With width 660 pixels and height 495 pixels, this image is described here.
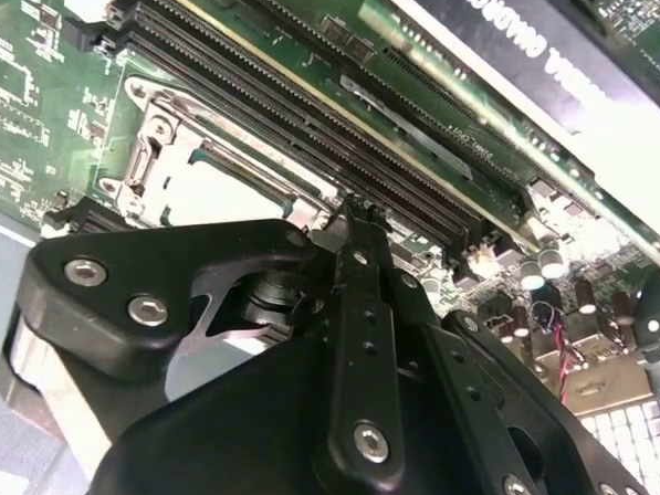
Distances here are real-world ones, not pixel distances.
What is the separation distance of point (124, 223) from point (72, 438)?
14.8cm

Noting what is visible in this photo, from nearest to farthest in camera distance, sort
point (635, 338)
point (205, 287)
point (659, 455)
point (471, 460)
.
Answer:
1. point (471, 460)
2. point (205, 287)
3. point (659, 455)
4. point (635, 338)

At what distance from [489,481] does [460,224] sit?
0.361ft

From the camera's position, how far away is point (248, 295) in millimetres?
108

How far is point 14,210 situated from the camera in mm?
215

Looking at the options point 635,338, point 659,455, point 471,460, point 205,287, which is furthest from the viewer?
point 635,338

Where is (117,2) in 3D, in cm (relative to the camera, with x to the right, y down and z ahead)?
(-5.8, -6.7, 11.9)

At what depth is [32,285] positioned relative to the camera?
0.216ft

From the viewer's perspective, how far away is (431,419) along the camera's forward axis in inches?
3.16

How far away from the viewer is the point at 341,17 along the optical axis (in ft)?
0.399

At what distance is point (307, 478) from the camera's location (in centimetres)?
6.0

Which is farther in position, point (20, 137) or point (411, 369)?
point (20, 137)

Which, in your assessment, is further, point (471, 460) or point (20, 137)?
point (20, 137)

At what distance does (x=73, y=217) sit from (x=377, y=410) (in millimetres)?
179

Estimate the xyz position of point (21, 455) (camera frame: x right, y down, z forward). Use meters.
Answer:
(-0.127, 0.086, 0.177)

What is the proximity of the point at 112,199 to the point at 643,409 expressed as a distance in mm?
232

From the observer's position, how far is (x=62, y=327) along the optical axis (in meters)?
0.066

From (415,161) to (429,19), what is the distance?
59mm

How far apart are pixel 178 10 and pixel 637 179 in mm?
122

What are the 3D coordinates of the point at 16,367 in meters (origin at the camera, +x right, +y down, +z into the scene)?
(-0.054, 0.021, 0.075)

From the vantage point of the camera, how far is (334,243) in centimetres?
12.9

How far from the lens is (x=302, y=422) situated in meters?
0.068
